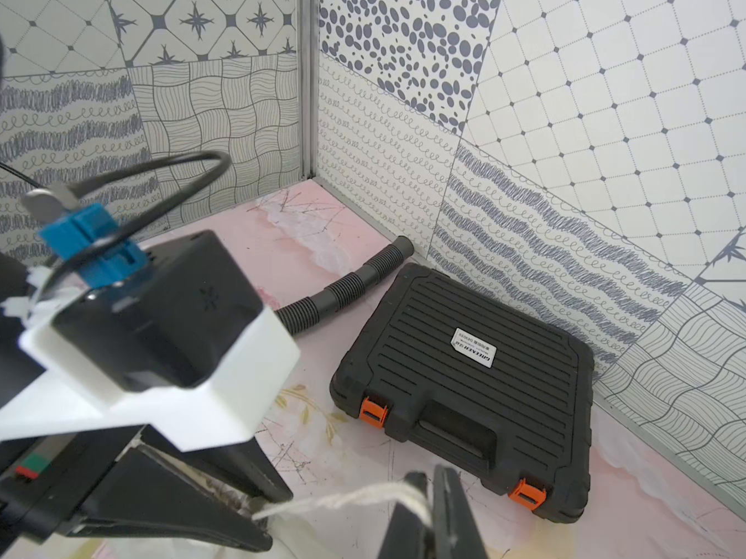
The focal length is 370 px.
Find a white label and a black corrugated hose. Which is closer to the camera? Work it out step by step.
White label: at (474, 346), depth ≈ 59.0 cm
Black corrugated hose: at (349, 285), depth ≈ 66.4 cm
Comparison: 59.0 < 66.4
Closer: white label
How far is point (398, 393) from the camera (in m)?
0.50
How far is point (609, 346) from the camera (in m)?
0.64
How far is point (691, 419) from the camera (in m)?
0.61
